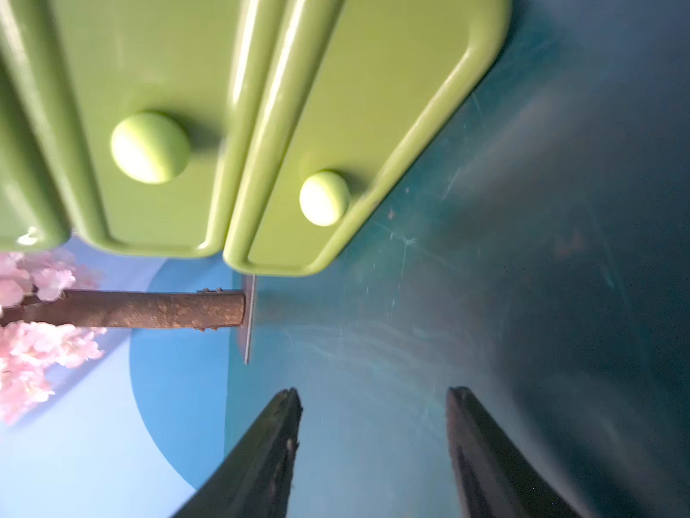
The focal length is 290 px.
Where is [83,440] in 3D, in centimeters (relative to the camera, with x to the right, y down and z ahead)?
(-52.1, 33.9, 62.6)

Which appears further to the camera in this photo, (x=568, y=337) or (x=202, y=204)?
(x=202, y=204)

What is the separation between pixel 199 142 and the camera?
0.406ft

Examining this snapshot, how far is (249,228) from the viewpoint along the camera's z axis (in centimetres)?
16.5

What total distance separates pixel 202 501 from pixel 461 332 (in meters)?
0.09

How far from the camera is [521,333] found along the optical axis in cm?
8.8

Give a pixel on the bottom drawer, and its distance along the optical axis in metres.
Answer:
(355,113), 0.113 metres

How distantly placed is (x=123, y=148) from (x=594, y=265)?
151 millimetres

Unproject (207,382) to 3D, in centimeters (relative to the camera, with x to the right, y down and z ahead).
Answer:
(-33.1, 27.8, 73.7)

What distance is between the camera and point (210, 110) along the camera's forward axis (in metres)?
0.11

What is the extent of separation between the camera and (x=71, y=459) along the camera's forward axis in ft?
2.00

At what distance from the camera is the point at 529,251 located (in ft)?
0.29

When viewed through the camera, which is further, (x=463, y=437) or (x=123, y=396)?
(x=123, y=396)

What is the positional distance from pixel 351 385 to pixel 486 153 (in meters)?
0.14

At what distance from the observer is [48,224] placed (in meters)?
0.14

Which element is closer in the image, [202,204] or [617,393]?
[617,393]

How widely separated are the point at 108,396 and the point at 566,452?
84.5 centimetres

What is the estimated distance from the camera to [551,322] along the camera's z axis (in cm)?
8.1
